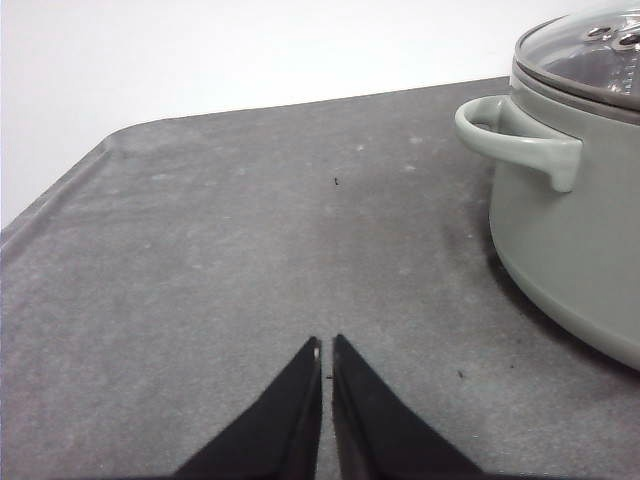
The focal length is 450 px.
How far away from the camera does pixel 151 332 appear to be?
1.034 ft

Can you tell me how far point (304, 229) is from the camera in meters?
0.404

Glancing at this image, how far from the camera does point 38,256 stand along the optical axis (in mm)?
419

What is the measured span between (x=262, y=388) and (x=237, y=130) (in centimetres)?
47.1

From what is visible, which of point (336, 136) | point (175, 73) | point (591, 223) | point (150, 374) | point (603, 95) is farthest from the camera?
point (175, 73)

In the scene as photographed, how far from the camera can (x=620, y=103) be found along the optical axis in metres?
0.178

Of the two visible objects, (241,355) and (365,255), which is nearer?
(241,355)

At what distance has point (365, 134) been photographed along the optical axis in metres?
0.578

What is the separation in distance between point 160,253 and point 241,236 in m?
0.071

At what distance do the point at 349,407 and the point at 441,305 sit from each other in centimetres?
22.4

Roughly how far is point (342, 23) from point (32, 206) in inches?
18.45

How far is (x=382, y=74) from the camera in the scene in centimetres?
69.9

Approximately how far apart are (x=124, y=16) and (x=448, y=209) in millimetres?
557

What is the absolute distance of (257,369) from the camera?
10.87 inches

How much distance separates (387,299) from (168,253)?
0.660 ft

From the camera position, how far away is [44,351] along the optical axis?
31.2cm

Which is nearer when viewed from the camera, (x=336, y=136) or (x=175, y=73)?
(x=336, y=136)

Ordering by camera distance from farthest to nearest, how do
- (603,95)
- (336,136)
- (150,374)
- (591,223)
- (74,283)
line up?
(336,136), (74,283), (150,374), (591,223), (603,95)

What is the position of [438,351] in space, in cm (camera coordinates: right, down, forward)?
(6.3, 6.7, 27.0)

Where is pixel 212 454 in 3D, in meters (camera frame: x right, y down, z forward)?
(-0.020, 0.035, 0.074)

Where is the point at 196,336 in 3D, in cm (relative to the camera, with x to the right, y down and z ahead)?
(-9.2, 6.5, 30.6)

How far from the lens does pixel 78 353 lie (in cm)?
30.6

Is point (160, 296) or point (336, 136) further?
point (336, 136)
